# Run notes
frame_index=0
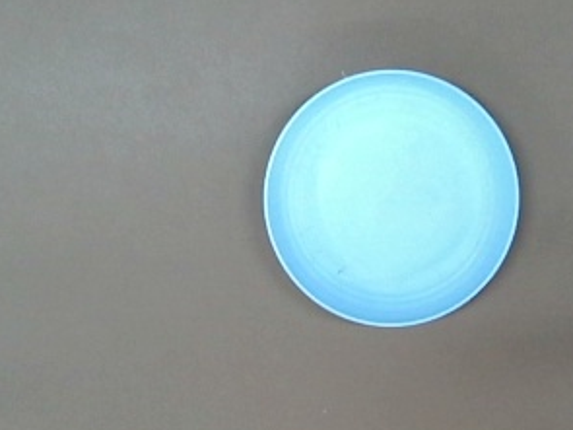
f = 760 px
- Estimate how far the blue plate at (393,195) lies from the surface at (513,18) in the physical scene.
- 16.2 cm
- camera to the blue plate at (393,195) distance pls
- 60.5 cm
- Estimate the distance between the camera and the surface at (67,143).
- 65.0 cm
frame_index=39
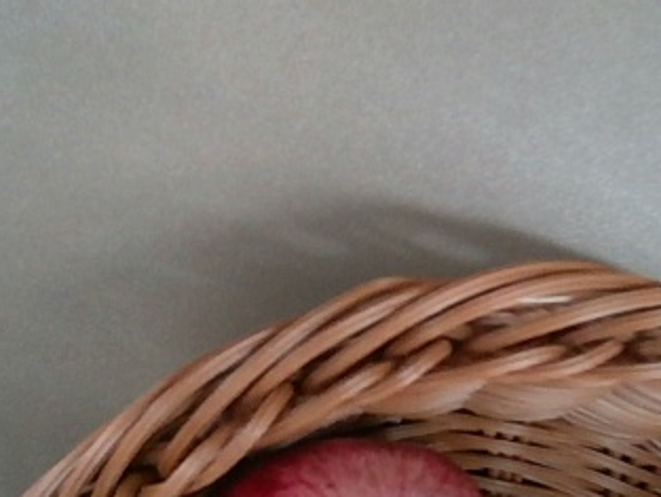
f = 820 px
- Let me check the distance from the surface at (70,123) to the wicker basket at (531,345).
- 10.7 cm
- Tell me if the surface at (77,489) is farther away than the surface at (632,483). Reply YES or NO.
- NO
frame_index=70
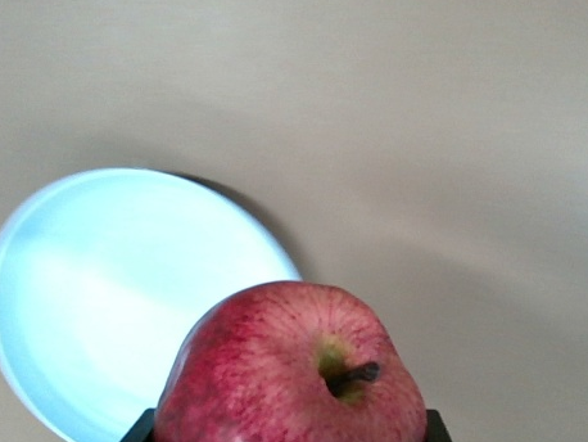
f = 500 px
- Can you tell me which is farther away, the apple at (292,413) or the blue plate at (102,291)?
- the blue plate
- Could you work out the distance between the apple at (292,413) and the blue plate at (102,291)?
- 24.6 cm
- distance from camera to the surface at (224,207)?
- 29.0 cm
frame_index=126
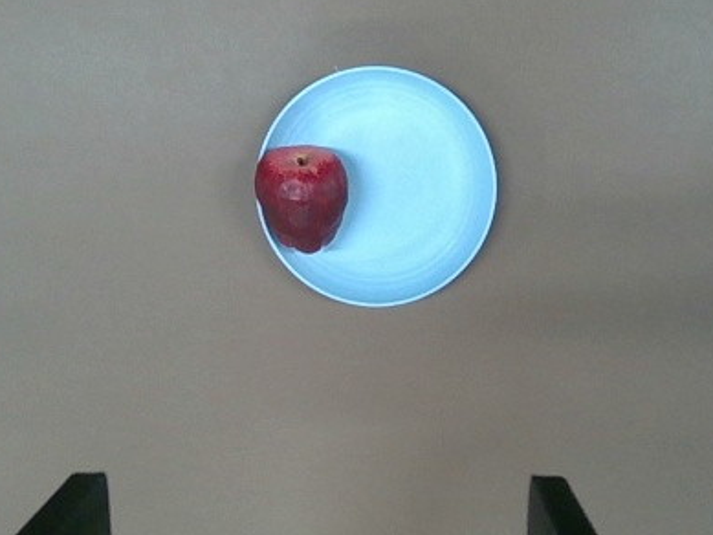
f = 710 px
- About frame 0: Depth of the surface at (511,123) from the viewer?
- 59.0 cm
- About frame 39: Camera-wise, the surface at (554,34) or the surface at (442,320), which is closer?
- the surface at (442,320)
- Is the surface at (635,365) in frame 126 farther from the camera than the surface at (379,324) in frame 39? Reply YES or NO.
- YES
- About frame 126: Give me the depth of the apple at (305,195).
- 54.7 cm
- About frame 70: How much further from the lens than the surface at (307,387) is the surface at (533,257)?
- 17.4 cm
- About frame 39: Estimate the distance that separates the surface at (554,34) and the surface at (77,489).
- 13.5 cm
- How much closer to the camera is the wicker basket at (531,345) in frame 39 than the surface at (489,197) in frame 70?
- 15.1 cm
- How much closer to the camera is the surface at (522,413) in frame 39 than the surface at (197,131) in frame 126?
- 45.5 cm
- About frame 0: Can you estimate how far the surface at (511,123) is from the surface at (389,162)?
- 10.1 cm
